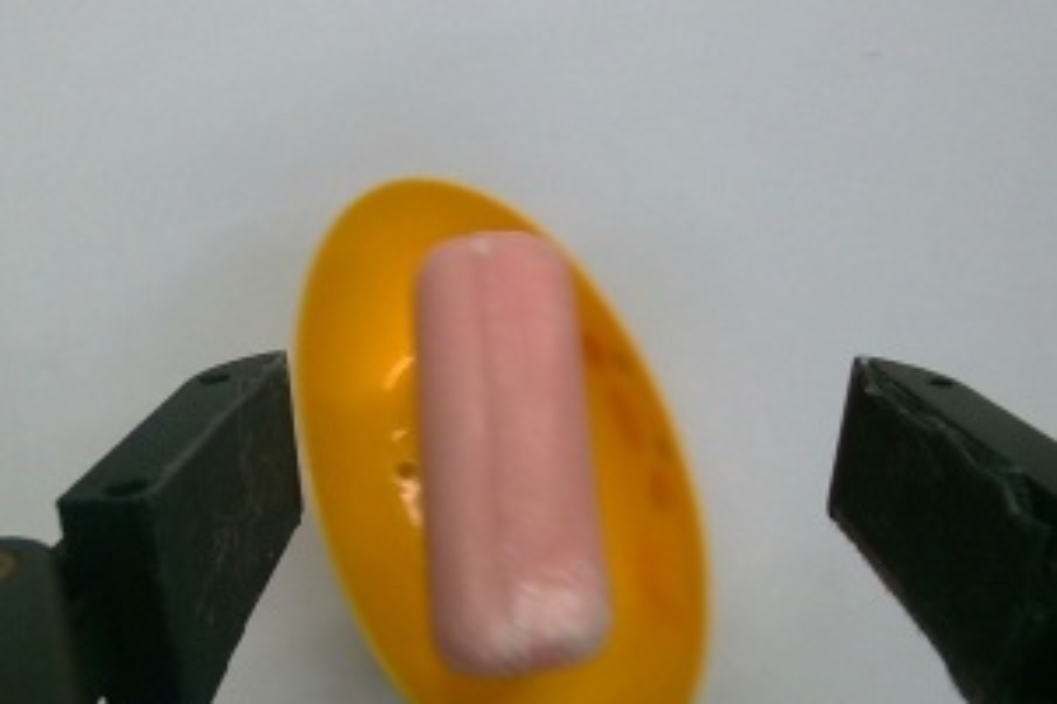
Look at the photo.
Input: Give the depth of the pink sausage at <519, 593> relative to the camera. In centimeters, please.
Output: around 12.0 cm
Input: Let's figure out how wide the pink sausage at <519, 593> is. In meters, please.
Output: around 0.027 m
